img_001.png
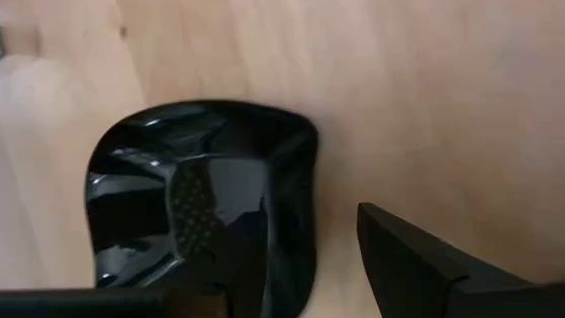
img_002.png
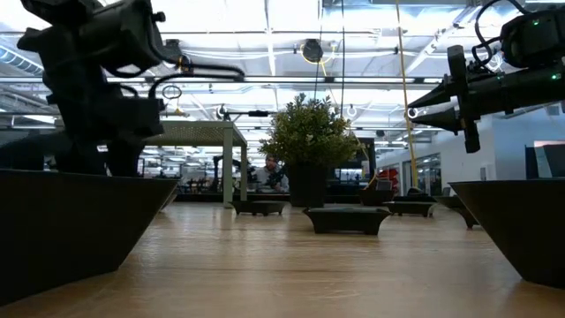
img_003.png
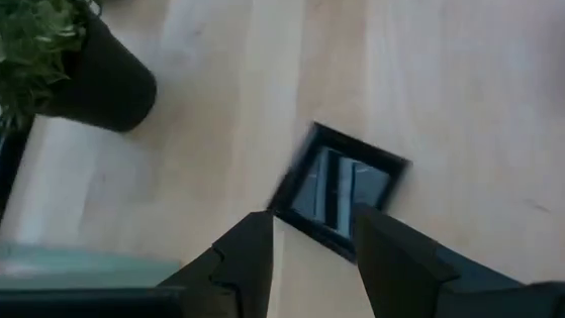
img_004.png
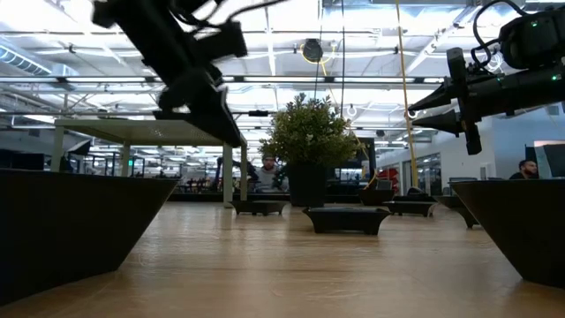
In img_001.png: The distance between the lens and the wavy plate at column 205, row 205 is 115 millimetres.
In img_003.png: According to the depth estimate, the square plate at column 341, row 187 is 194 millimetres from the camera.
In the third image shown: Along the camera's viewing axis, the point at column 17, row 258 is 286 millimetres out.
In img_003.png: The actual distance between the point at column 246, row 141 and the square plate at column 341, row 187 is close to 76 millimetres.
